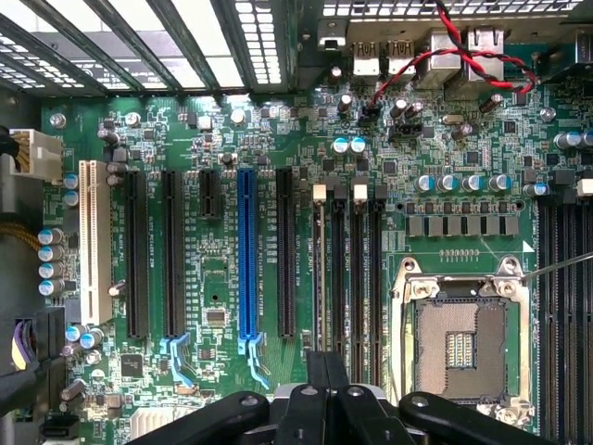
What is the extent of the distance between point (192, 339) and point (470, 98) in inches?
8.00

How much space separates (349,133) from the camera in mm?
202

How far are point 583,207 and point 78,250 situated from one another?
0.911 ft

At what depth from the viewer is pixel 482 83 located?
0.576 ft

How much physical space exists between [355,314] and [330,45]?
0.139 meters

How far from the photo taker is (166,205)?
19.5 centimetres

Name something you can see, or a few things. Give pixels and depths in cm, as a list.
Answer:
- open CPU socket [460,349]: 20.0 cm

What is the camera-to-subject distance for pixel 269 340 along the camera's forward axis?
0.202 meters

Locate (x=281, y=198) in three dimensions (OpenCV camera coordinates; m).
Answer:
(-0.008, -0.015, 0.196)

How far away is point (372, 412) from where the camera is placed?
90mm

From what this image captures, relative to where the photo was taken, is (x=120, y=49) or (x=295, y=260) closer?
(x=120, y=49)

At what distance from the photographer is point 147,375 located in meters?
0.203

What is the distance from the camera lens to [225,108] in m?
0.202

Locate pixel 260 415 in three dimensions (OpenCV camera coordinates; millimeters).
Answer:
(-9, 48, 92)

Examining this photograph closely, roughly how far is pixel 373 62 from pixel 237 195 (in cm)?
9.9

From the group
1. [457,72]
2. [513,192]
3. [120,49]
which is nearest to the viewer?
[120,49]

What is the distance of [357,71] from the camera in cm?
18.5
